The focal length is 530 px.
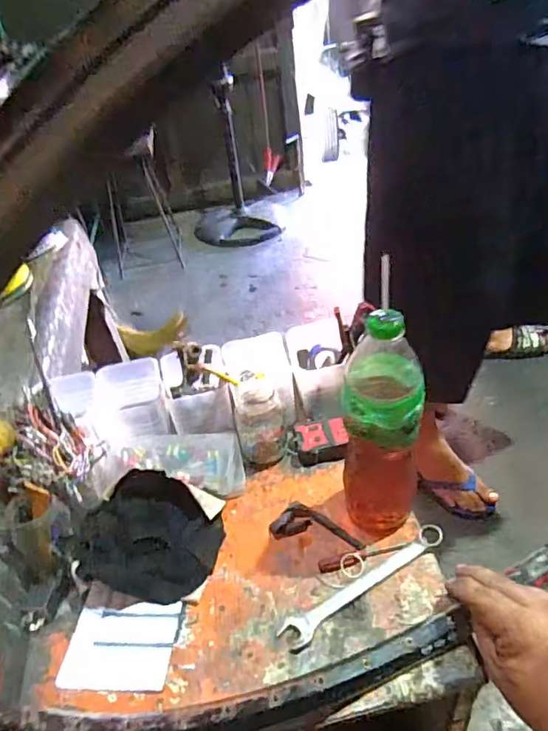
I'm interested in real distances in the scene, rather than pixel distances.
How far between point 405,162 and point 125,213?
1639mm

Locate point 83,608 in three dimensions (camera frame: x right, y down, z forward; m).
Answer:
(-0.207, 0.264, 0.581)

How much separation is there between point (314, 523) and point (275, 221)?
1.92 metres

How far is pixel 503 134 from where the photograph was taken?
770 millimetres

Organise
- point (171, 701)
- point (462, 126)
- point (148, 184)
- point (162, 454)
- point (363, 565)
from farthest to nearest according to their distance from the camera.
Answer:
point (148, 184)
point (462, 126)
point (162, 454)
point (363, 565)
point (171, 701)

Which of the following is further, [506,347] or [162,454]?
[506,347]

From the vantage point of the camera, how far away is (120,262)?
7.148ft

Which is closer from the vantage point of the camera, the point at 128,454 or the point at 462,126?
the point at 128,454

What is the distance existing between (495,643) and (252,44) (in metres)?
2.39

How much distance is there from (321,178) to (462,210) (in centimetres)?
205.2

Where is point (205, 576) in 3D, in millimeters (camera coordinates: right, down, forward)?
(-75, 232, 588)

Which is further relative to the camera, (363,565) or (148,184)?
(148,184)

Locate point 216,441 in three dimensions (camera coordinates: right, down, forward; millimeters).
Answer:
(-75, 98, 691)

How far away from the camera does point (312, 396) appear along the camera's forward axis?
0.74 m

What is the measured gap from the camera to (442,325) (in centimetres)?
93.0

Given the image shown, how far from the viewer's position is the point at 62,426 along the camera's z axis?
644mm

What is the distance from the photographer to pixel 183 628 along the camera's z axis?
0.55 m

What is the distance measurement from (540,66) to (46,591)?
894mm

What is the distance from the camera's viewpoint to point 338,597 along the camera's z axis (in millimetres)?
559

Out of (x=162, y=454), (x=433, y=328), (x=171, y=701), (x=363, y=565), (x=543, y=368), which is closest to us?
(x=171, y=701)

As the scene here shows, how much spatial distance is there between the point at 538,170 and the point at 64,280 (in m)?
0.85

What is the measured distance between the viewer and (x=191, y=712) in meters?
0.39

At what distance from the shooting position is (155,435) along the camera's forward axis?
713 mm
